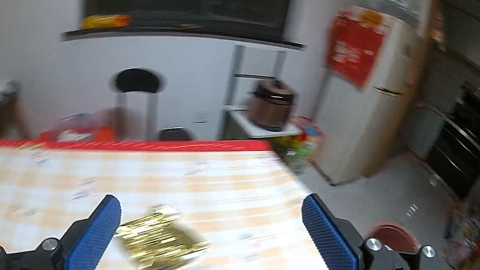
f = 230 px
### If someone pokes the left side of the brown rice cooker at (272,103) from the camera's perspective, does it slide farther or closer with respect to the gold foil wrapper at (157,243)?
Farther.

### Pick the item nearer the photo's left edge: the brown rice cooker at (272,103) or the gold foil wrapper at (157,243)?
The gold foil wrapper.

### If a level laser beam moves downward across the image from its top, which of the brown rice cooker at (272,103) or the gold foil wrapper at (157,243) does it cross first?
The brown rice cooker.

### After setting the jaws for the brown rice cooker at (272,103) and then reaching for the gold foil wrapper at (157,243), is the jaw gap too wide or too narrow?
Too wide.

### A laser rangefinder at the camera fires one pulse that strikes both the brown rice cooker at (272,103) and the gold foil wrapper at (157,243). Does the reflection off the brown rice cooker at (272,103) come back later?
Yes.

